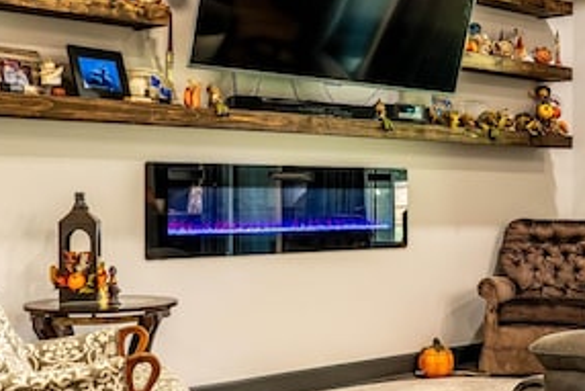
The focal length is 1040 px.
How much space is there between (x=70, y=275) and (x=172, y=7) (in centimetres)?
148

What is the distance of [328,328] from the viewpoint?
5.76m

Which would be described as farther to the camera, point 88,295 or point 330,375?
point 330,375

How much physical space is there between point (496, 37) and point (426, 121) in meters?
1.06

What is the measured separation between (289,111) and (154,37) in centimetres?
78

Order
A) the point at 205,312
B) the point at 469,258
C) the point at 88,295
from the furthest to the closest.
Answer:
1. the point at 469,258
2. the point at 205,312
3. the point at 88,295

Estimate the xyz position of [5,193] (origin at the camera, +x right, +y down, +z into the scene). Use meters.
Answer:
(-1.22, -0.01, 4.66)

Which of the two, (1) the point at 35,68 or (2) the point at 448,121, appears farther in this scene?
(2) the point at 448,121

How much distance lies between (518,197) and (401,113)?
1.36 m

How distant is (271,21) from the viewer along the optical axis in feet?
17.3

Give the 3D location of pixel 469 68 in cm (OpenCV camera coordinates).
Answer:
(107, -77, 625)

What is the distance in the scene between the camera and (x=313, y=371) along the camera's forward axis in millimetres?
5652

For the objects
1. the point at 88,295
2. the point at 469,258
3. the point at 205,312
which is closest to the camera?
the point at 88,295

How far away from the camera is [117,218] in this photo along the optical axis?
4.98 m

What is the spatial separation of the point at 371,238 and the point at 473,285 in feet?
3.17

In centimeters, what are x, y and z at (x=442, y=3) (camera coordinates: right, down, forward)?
(86, -111, 594)

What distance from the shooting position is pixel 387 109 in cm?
588

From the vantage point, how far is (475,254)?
21.5 feet

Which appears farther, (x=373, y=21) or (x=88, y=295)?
(x=373, y=21)

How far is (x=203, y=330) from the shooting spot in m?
5.25

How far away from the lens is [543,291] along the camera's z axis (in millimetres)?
6144

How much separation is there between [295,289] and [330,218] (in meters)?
0.45

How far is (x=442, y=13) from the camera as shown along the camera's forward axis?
5956 millimetres
